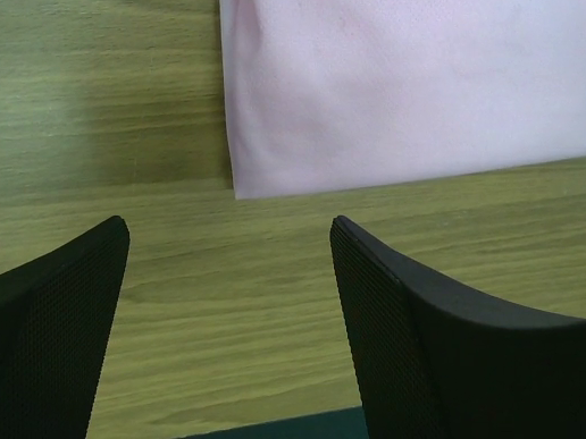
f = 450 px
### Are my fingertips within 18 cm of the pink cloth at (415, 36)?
Yes

